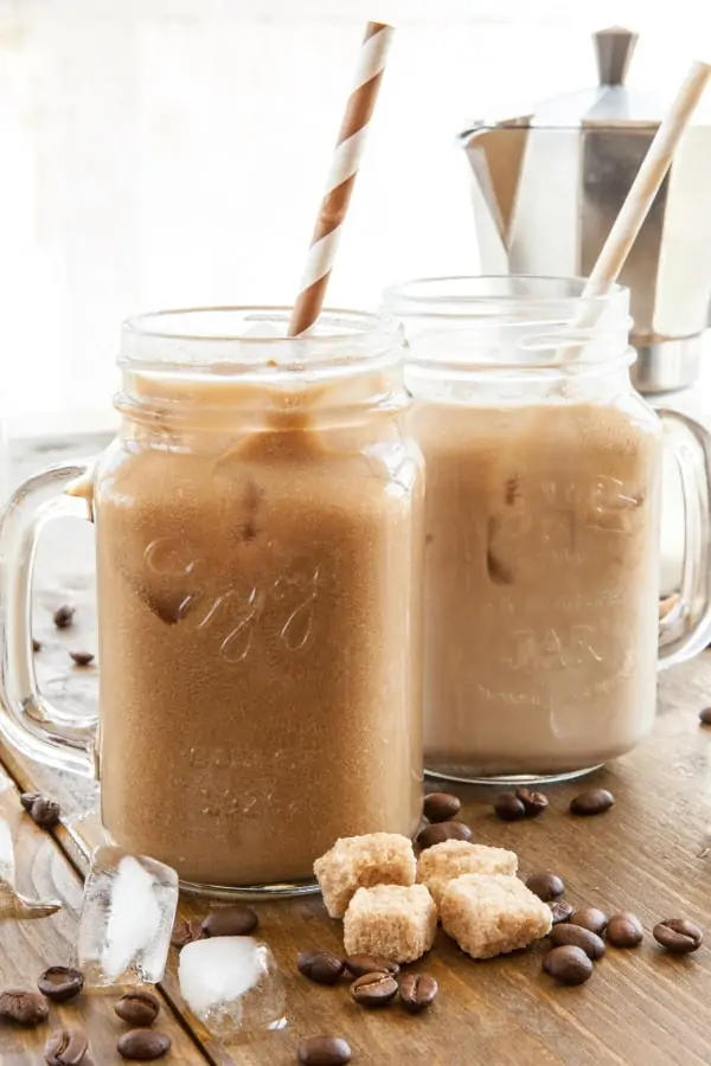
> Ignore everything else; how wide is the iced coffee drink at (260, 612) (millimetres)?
Maybe 78mm.
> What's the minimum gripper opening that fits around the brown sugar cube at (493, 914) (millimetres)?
That'd be about 20mm.
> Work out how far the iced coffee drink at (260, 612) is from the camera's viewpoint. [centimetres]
55.5cm or so.
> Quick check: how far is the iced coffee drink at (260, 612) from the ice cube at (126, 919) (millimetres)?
The distance is about 80mm.
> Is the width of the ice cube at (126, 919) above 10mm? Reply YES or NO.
YES
